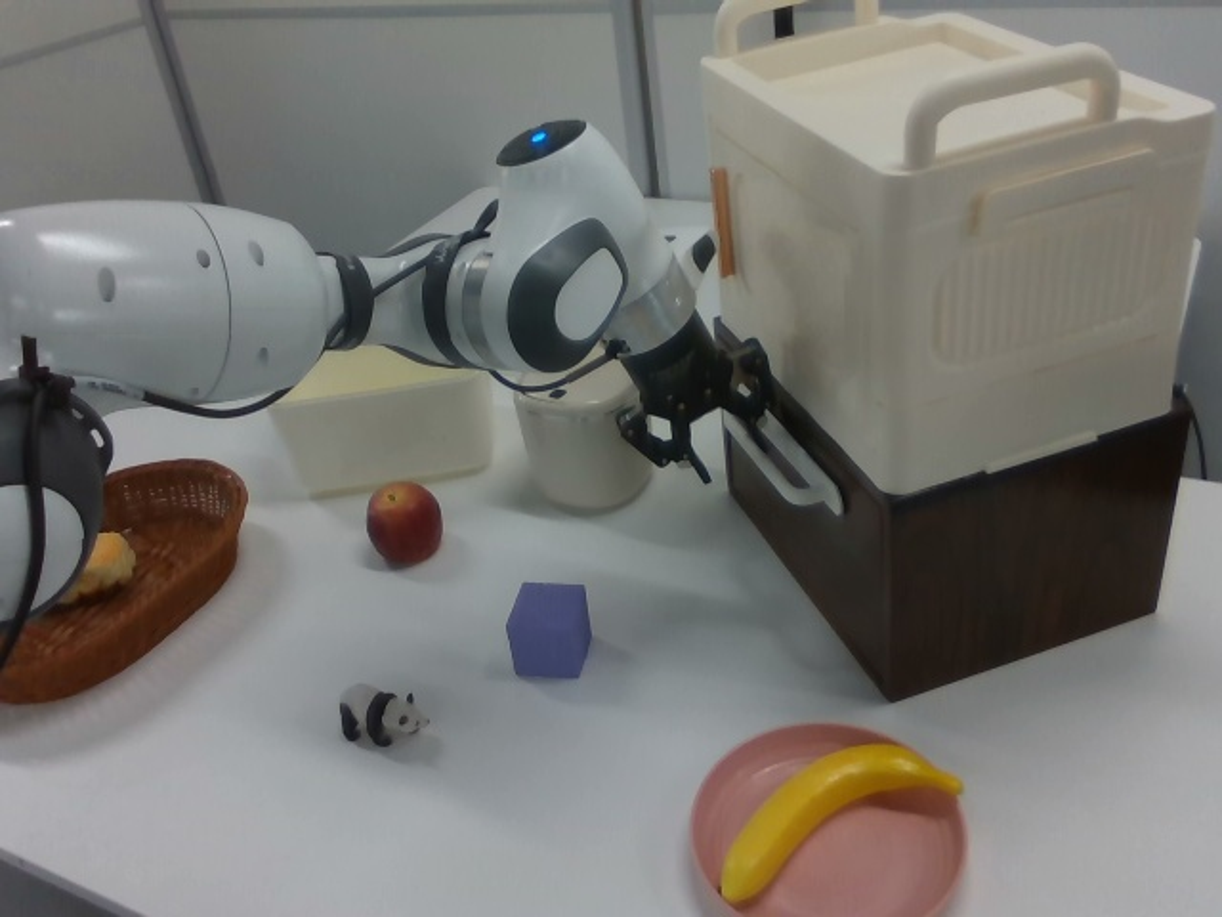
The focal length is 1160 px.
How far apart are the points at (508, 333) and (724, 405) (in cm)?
25.7
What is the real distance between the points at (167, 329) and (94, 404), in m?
0.050
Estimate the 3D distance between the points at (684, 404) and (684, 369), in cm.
4.9
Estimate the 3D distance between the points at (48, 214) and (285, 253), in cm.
11.6
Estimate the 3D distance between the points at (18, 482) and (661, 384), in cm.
52.1
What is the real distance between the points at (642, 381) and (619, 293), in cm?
13.0
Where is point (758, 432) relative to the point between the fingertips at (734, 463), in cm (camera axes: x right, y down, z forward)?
1.9, -2.7, -2.4
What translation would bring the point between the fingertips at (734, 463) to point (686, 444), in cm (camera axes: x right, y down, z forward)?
-4.5, -1.7, -4.1
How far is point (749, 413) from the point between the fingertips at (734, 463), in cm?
6.4
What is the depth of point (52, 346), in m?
0.544
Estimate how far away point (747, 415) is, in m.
0.987
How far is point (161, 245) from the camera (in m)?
0.576
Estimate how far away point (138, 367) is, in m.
0.574
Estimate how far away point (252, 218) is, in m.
0.626
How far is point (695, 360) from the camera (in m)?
0.915
